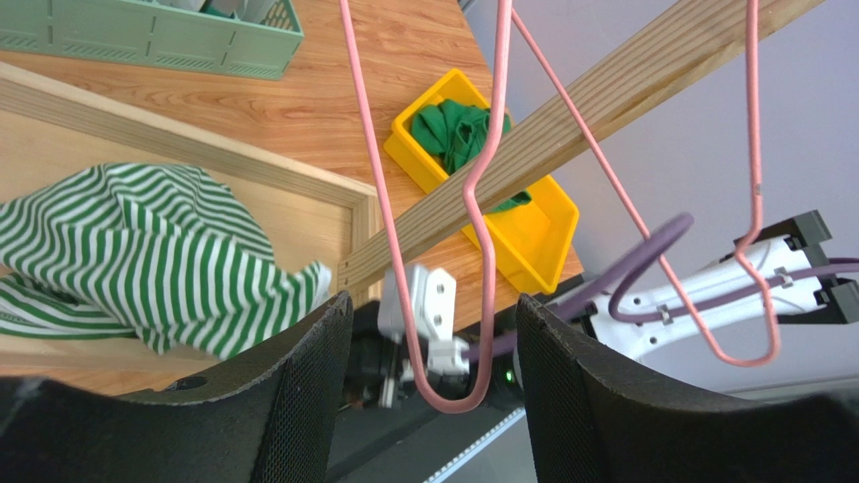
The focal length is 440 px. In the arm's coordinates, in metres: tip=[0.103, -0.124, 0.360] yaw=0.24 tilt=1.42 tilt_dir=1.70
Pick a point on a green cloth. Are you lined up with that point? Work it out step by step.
Green cloth: pixel (135, 247)
Going straight down, the gripper lands at: (202, 415)
Gap right in the picture ≈ -0.092 m
Gap up in the picture ≈ 0.096 m
Picture right, in the arm's axes = (cos(yaw), sin(yaw)) = (cos(0.24), sin(0.24)) = (0.971, 0.238)
Picture up, in the arm's axes = (-sin(yaw), cos(yaw)) = (-0.238, 0.971)
Move = gap right × picture right + gap up × picture up = -0.092 × (0.971, 0.238) + 0.096 × (-0.238, 0.971) = (-0.112, 0.071) m
New position = tip + move = (0.103, -0.124) + (-0.112, 0.071) = (-0.009, -0.053) m
Distance to move = √((-0.112)² + 0.071²) = 0.133 m
Lined up (within 0.02 m)? 0.133 ≥ 0.02, so no
